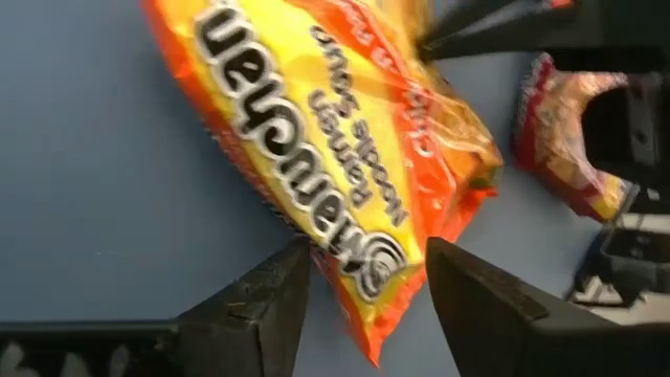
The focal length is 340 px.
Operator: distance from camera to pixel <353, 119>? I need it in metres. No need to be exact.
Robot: About 0.10m from the camera.
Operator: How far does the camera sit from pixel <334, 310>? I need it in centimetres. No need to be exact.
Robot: 14cm or so.
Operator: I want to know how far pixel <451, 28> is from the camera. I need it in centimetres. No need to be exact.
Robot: The depth is 13cm.
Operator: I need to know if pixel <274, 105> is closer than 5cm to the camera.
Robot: No
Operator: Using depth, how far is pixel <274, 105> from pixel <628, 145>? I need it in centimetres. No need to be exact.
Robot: Straight line: 16cm.
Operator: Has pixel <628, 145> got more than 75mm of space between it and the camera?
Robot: Yes
